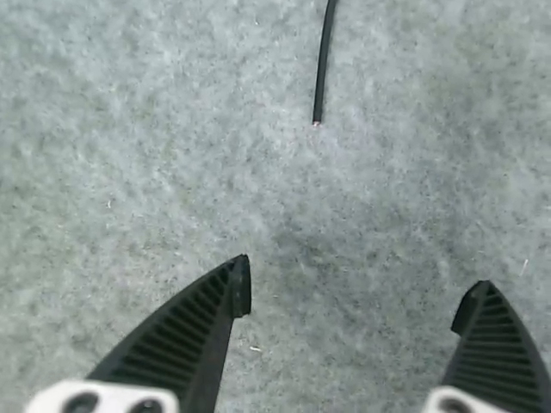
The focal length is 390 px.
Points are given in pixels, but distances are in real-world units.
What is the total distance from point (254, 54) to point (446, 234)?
0.100 meters

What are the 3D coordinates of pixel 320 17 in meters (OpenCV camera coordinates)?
(0.014, -0.070, 0.145)

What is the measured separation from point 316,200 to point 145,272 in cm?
6.8

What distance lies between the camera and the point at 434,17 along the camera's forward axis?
148mm

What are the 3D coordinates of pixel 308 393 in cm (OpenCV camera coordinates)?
(1.0, 7.0, 14.6)

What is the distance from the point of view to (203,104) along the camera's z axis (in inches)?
5.61

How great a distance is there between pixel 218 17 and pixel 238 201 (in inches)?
2.67

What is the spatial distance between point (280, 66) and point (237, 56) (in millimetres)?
16

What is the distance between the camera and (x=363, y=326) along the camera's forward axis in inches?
5.83

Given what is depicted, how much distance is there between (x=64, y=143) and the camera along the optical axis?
139 millimetres

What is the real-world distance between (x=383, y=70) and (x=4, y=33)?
0.138 m

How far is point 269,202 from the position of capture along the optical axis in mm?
145

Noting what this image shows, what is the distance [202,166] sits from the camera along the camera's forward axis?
0.143 meters

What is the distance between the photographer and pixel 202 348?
0.091 meters

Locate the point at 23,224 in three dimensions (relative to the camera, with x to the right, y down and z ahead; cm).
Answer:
(-9.3, 0.7, 13.9)

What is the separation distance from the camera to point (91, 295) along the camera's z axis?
14.1cm

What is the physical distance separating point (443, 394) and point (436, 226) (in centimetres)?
8.5

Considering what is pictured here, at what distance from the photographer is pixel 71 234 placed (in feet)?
0.460
